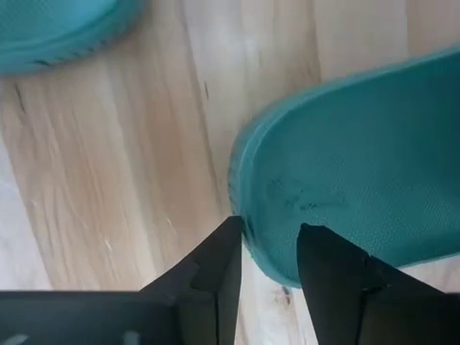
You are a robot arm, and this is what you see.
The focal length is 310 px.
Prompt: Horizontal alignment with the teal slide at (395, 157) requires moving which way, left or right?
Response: The answer is right.

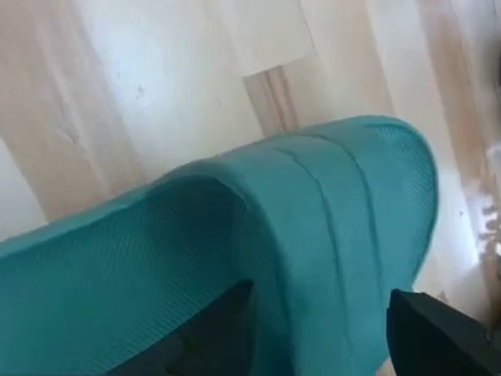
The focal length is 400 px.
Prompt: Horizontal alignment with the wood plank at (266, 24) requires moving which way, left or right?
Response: The answer is left.

